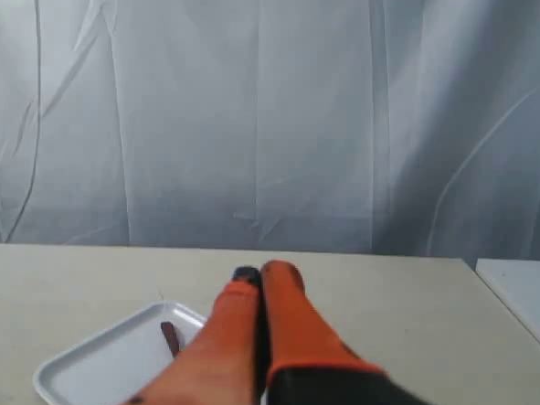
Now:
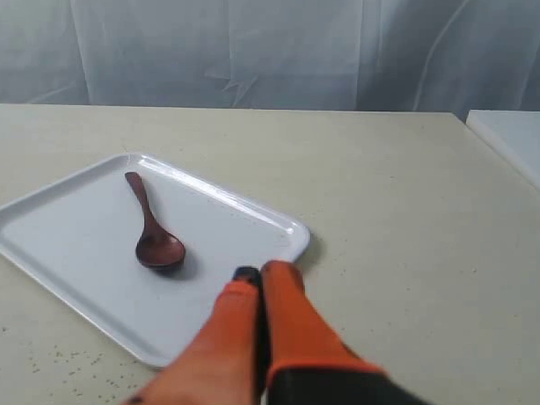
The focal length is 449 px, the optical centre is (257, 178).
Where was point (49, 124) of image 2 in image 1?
[96, 269]
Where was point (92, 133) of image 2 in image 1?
[133, 278]
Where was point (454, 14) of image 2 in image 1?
[457, 169]
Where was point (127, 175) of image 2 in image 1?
[162, 324]
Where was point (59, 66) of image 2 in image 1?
[107, 208]
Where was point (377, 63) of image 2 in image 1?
[390, 209]
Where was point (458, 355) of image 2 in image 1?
out of view
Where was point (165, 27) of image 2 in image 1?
[201, 177]
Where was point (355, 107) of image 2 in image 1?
[372, 247]
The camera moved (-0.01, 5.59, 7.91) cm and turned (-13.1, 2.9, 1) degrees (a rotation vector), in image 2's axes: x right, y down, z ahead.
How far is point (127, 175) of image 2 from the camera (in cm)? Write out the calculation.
Match in image 1: (162, 324)
Lens distortion: small
Without the rotation = (162, 324) rotated by (13.1, -2.9, -1) degrees = (144, 219)
Parallax in y = 219 − 175 = 44 px
Pixels from centre = 219 − 178 = 41 px
Depth = (focal length × move down − pixels from centre × move ahead) / parallax = (449 × 5.59 − 41 × 7.91) / 44 = (2509.91 − 324.31) / 44 = 2185.6 / 44 = 49.7 cm
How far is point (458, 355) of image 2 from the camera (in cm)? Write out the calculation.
Match in image 1: out of view, so can't triangulate
Depth by eye ≈ 32.9 cm
